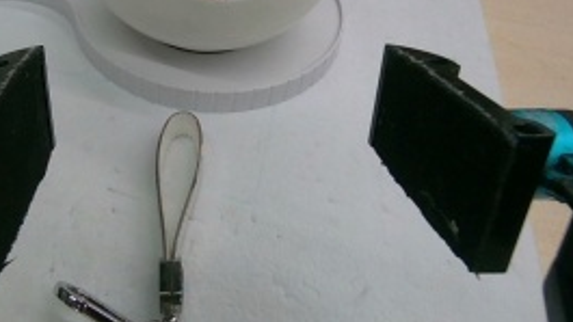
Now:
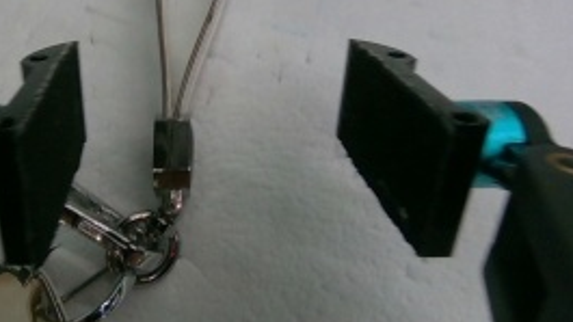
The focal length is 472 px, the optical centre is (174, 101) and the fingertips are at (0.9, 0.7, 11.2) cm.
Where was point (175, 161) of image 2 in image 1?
[172, 287]
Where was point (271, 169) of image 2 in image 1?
[232, 293]
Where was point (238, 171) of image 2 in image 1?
[211, 295]
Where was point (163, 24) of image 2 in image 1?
[161, 195]
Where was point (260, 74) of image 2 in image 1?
[223, 230]
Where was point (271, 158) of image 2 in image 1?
[232, 286]
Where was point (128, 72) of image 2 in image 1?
[139, 231]
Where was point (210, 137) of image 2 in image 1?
[193, 273]
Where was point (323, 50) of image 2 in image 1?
[262, 213]
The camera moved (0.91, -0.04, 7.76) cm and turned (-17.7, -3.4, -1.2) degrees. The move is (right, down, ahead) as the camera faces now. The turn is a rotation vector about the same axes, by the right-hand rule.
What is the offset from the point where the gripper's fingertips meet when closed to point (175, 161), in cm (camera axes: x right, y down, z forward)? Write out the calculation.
Same point in image 1: (172, 287)
Lens distortion: small
Without the rotation = (172, 287) rotated by (17.7, 3.4, 1.2) degrees = (197, 133)
Disparity in y = 133 - 161 = -28 px
Pixels from centre = 133 - 101 = 32 px
Depth = (focal length * move down - pixels from centre * move ahead) / disparity = (472 * (-0.04) - 32 * 7.76) / (-28) = (-18.88 - 248.32) / (-28) = -267.2 / (-28) = 9.5 cm
Right of the camera = (x - centre x) * depth / focal length = (175 - 174) * 9.5 / 472 = 0.0 cm
Down from the camera = (y - centre y) * depth / focal length = (161 - 101) * 9.5 / 472 = 1.2 cm
From the fingertips = (right, down, depth) - fingertips = (0.0, 1.2, 9.5) - (0.9, 0.7, 11.2) = (-0.9, 0.5, -1.7) cm
Between the fingers? yes
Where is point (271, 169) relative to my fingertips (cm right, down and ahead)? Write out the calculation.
Same point in image 1: (232, 293)
Lens distortion: small
Without the rotation = (232, 293) rotated by (17.7, 3.4, 1.2) degrees = (253, 140)
Disparity in y = 140 - 169 = -29 px
Pixels from centre = 140 - 101 = 39 px
Depth = (focal length * move down - pixels from centre * move ahead) / disparity = (472 * (-0.04) - 39 * 7.76) / (-29) = (-18.88 - 302.64) / (-29) = -321.52 / (-29) = 11.1 cm
Right of the camera = (x - centre x) * depth / focal length = (271 - 174) * 11.1 / 472 = 2.3 cm
Down from the camera = (y - centre y) * depth / focal length = (169 - 101) * 11.1 / 472 = 1.6 cm
From the fingertips = (right, down, depth) - fingertips = (2.3, 1.6, 11.1) - (0.9, 0.7, 11.2) = (1.4, 0.9, -0.1) cm
Between the fingers? yes
